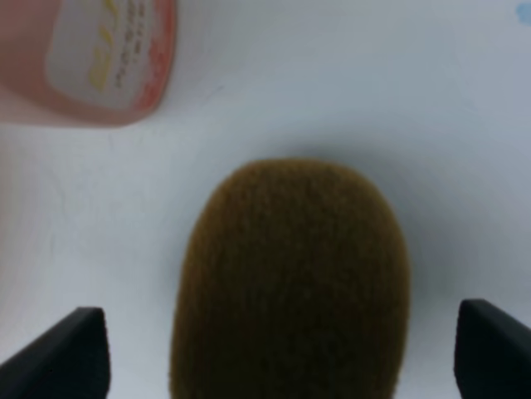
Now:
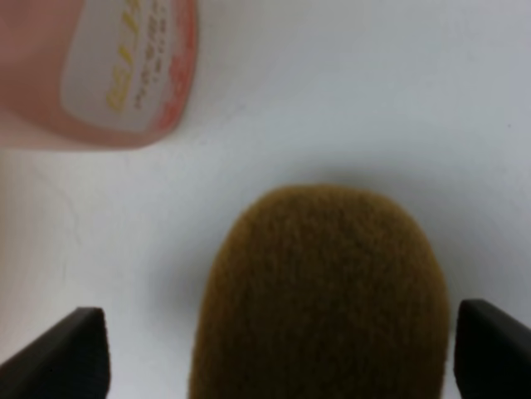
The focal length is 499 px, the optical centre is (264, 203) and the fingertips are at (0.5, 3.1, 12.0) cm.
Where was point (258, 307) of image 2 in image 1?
[232, 270]
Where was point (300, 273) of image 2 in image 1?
[270, 235]
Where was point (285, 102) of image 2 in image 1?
[261, 83]
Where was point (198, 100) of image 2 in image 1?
[178, 82]
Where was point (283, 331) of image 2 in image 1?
[255, 287]
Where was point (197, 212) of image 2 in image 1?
[178, 189]
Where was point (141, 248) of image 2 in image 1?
[126, 226]
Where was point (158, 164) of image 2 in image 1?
[140, 142]
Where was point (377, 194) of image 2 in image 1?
[346, 167]
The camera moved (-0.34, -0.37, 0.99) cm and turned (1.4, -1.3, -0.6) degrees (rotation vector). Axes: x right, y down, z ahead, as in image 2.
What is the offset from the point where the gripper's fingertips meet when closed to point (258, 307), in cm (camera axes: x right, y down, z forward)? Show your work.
In image 1: (232, 270)
Lens distortion: small
Without the rotation = (232, 270) rotated by (-1.4, 1.3, 0.6) degrees = (242, 282)
Shift in y = 282 - 307 = -25 px
Pixels from centre = 282 - 203 = 79 px
Depth = (focal length · move down - pixels from centre · move ahead) / shift = (499 · (-0.37) - 79 · 0.99) / (-25) = (-184.63 - 78.21) / (-25) = -262.84 / (-25) = 10.5 cm
Right of the camera = (x - centre x) · depth / focal length = (258 - 264) · 10.5 / 499 = -0.1 cm
Down from the camera = (y - centre y) · depth / focal length = (307 - 203) · 10.5 / 499 = 2.2 cm
From the fingertips = (right, down, depth) - fingertips = (-0.1, 2.2, 10.5) - (0.5, 3.1, 12.0) = (-0.6, -0.9, -1.5) cm
Between the fingers? maybe
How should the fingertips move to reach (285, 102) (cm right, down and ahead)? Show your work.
In image 1: (261, 83)
Lens distortion: small
Without the rotation = (261, 83) rotated by (-1.4, 1.3, 0.6) degrees = (273, 96)
Shift in x = 273 - 285 = -12 px
Pixels from centre = 273 - 264 = 9 px
Depth = (focal length · move right - pixels from centre · move ahead) / shift = (499 · (-0.34) - 9 · 0.99) / (-12) = (-169.66 - 8.91) / (-12) = -178.57 / (-12) = 14.9 cm
Right of the camera = (x - centre x) · depth / focal length = (285 - 264) · 14.9 / 499 = 0.6 cm
Down from the camera = (y - centre y) · depth / focal length = (102 - 203) · 14.9 / 499 = -3.0 cm
From the fingertips = (right, down, depth) - fingertips = (0.6, -3.0, 14.9) - (0.5, 3.1, 12.0) = (0.1, -6.1, 2.9) cm
Between the fingers? no
